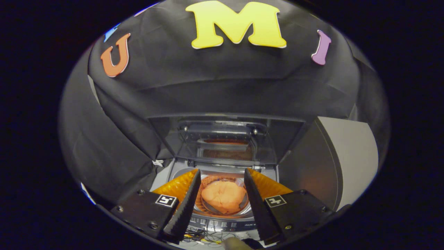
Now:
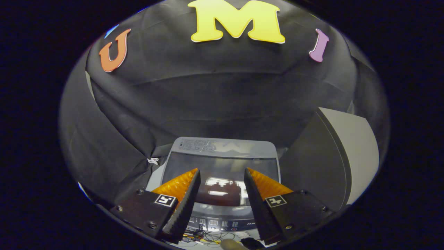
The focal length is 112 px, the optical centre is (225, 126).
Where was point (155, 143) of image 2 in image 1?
[160, 146]
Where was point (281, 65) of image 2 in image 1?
[283, 70]
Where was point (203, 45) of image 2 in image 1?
[204, 51]
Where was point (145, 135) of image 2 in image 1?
[150, 138]
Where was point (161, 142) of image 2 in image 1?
[166, 145]
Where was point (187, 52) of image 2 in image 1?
[188, 58]
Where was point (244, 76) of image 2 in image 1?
[246, 82]
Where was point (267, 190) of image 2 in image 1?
on the gripper
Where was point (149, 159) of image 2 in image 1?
[154, 161]
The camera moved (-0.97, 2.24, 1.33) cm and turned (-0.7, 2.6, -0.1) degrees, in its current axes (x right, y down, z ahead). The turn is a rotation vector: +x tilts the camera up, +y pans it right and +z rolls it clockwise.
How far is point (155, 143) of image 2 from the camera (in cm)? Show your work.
In image 1: (160, 146)
Lens distortion: too large to triangulate
Depth by eye ≈ 88.8 cm
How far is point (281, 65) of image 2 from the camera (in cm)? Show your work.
In image 1: (283, 70)
Lens distortion: too large to triangulate
Depth by eye ≈ 38.1 cm
